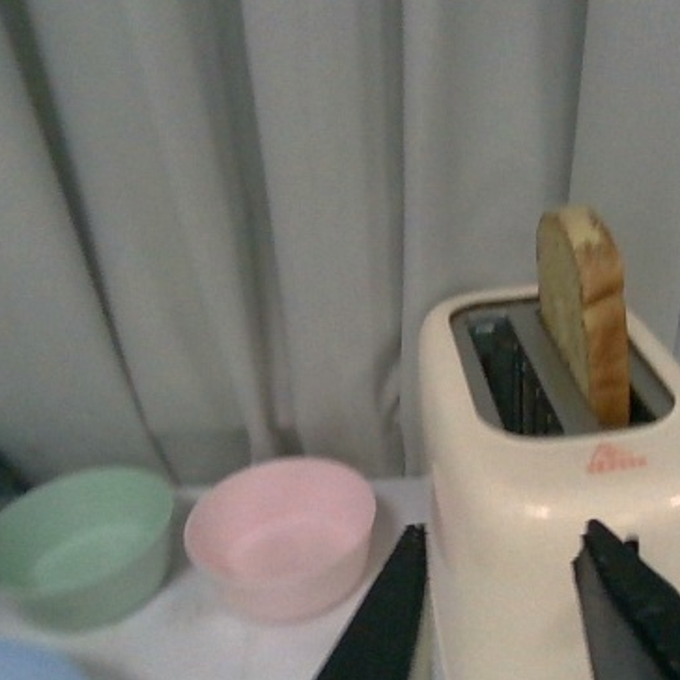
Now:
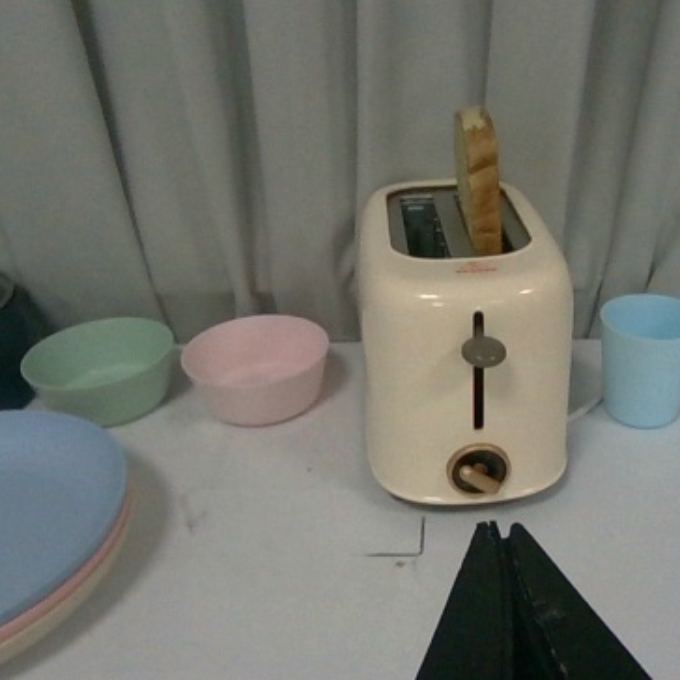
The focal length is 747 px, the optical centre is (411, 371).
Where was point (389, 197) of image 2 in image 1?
[452, 318]
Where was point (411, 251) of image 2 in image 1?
[503, 417]
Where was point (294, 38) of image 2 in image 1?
[321, 118]
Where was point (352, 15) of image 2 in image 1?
[397, 85]
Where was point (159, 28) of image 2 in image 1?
[142, 112]
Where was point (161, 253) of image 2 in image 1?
[154, 385]
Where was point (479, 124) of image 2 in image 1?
[593, 238]
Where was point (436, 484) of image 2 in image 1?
out of view
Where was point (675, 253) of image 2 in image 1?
out of view
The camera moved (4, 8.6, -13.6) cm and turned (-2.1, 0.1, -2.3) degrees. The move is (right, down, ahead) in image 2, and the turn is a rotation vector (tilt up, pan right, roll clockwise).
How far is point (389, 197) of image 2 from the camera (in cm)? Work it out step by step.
Same point in image 1: (452, 318)
Lens distortion: small
Corrected for the turn = (452, 318) rotated by (2.1, -0.1, 2.3) degrees = (453, 292)
Shift in y = 292 - 197 = 95 px
Pixels from centre = 292 - 371 = -79 px
Depth = (focal length * move down - pixels from centre * move ahead) / shift = (747 * 8.6 - (-79) * (-13.6)) / 95 = (6424.2 - 1074.4) / 95 = 5349.8 / 95 = 56.3 cm
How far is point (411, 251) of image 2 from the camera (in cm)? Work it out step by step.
Same point in image 1: (503, 417)
Lens distortion: small
Corrected for the turn = (503, 417) rotated by (2.1, -0.1, 2.3) degrees = (500, 393)
Shift in y = 393 - 251 = 142 px
Pixels from centre = 393 - 371 = 22 px
Depth = (focal length * move down - pixels from centre * move ahead) / shift = (747 * 8.6 - 22 * (-13.6)) / 142 = (6424.2 - (-299.2)) / 142 = 6723.4 / 142 = 47.3 cm
